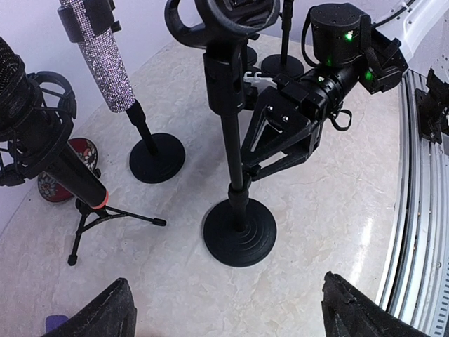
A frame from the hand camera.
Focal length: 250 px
I can touch the black microphone at (36, 129) with my fingertips by moving 130 millimetres left, 52 millimetres up and 71 millimetres forward.
The arm's lateral step to align the jaws with the purple microphone at (158, 156) is 124 millimetres left.
Along the gripper's pointing direction, the purple microphone at (158, 156) lies ahead of the fingertips by 354 millimetres.
